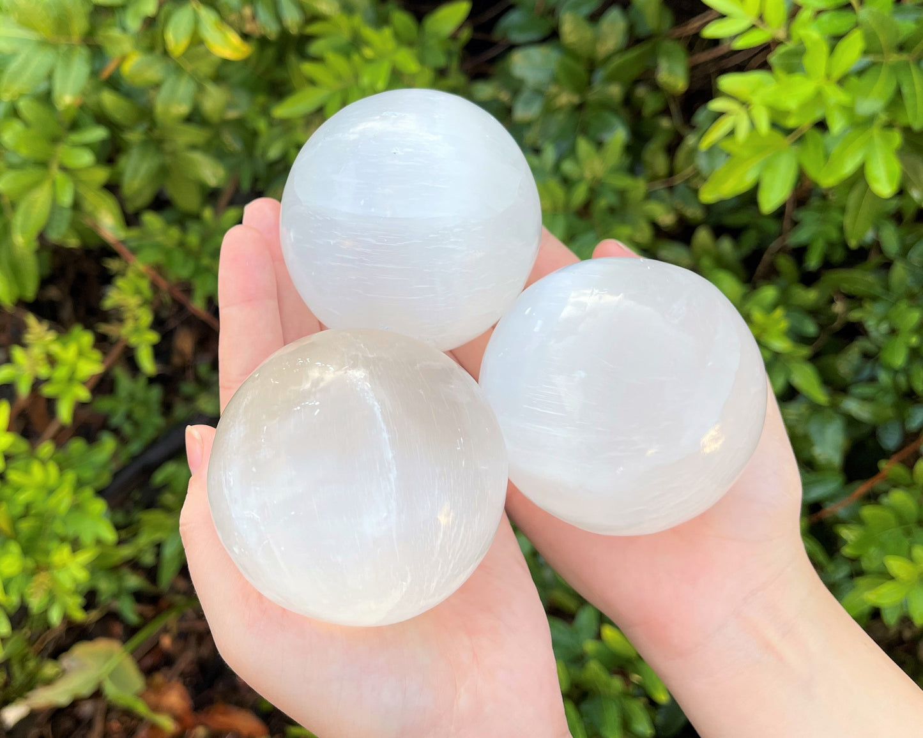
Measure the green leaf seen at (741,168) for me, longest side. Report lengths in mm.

33

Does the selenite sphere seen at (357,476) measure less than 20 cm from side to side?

yes

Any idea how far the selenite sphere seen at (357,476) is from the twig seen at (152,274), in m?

0.196

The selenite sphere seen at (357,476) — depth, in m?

0.249

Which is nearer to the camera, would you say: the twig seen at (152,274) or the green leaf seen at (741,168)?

green leaf

